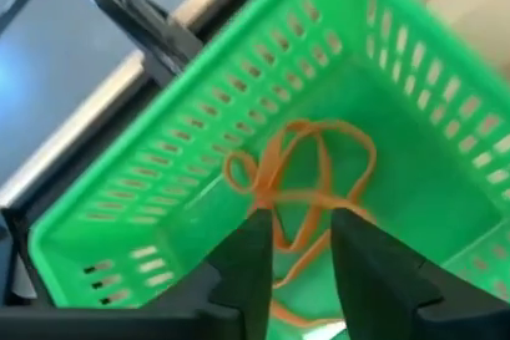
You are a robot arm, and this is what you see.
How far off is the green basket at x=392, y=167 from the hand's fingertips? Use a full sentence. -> The green basket at x=392, y=167 lies roughly 6.2 cm from the fingertips.
